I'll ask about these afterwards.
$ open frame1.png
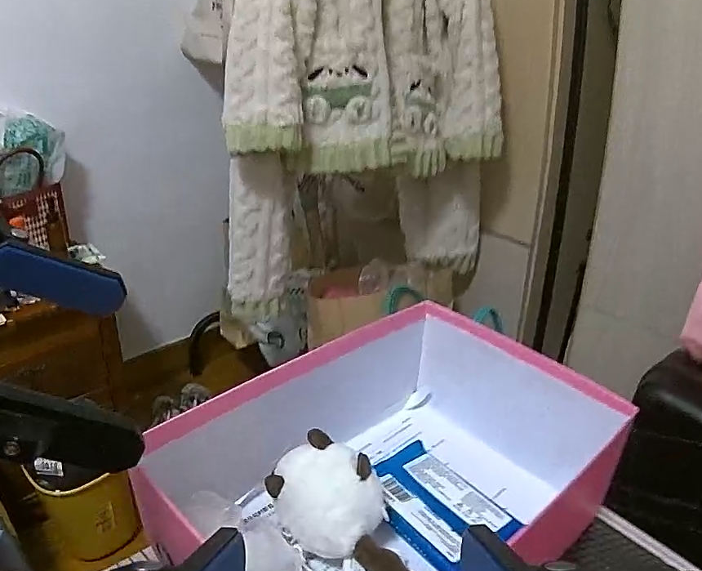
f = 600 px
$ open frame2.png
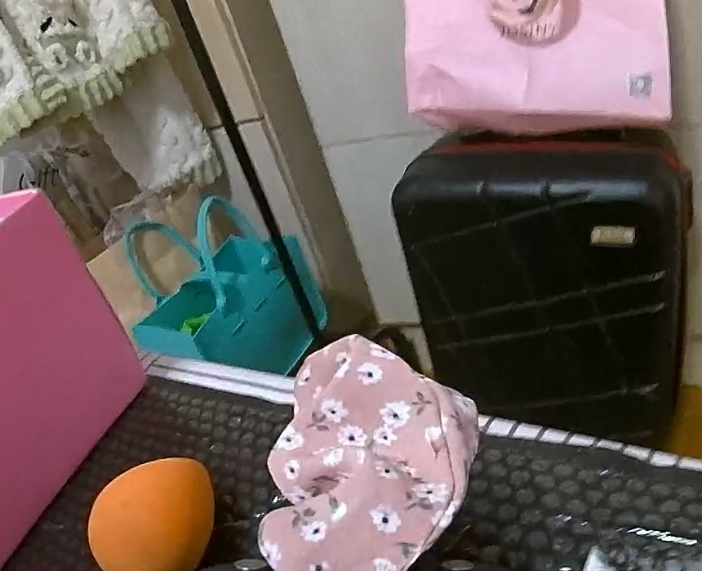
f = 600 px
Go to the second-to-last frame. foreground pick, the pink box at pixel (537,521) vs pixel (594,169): pink box at pixel (537,521)
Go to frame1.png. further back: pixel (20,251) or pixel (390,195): pixel (390,195)
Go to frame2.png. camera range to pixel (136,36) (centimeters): 95.5
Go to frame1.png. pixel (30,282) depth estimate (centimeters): 19.7
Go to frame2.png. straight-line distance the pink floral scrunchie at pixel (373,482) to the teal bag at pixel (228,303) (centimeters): 86.7
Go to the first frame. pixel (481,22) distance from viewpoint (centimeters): 109.6
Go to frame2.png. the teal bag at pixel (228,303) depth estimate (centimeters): 95.1
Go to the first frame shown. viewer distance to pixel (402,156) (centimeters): 111.1
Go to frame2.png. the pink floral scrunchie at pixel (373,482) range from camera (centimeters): 10.6
